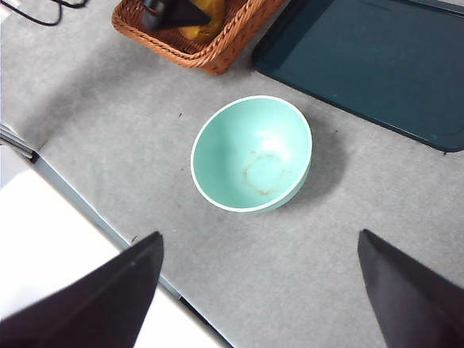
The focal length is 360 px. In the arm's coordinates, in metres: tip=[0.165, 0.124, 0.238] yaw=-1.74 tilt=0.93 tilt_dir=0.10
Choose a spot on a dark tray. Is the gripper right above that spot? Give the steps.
Dark tray: at (389, 57)
Spot straight below the gripper: (344, 312)
Offset right in the picture ~ 0.077 m
Offset up in the picture ~ 0.253 m
Picture right, in the arm's axes = (cos(yaw), sin(yaw)) = (cos(-1.74), sin(-1.74)) = (-0.168, -0.986)
Picture up, in the arm's axes = (-sin(yaw), cos(yaw)) = (0.986, -0.168)
Move = offset right * picture right + offset up * picture up = 0.077 * (-0.168, -0.986) + 0.253 * (0.986, -0.168) = (0.237, -0.118) m
Target = tip + move = (0.165, 0.124) + (0.237, -0.118) = (0.402, 0.006) m
Length of the move = sqrt(0.237**2 + (-0.118)**2) = 0.265 m
Lined up (within 0.02 m)? 0.265 >= 0.02, so no
